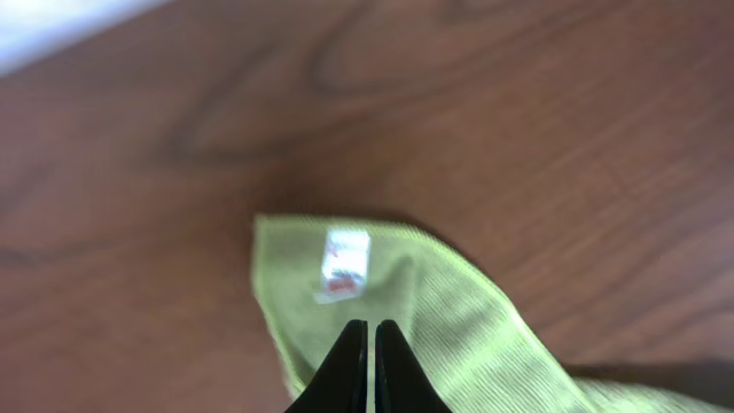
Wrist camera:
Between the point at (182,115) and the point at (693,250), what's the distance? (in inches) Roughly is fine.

approximately 12 inches

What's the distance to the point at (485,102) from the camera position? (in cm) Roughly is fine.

approximately 23 centimetres

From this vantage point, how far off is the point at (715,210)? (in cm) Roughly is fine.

approximately 22 centimetres

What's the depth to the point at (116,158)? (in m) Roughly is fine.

approximately 0.21 metres

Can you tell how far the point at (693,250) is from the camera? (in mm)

approximately 212 millimetres

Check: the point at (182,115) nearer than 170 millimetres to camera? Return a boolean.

false

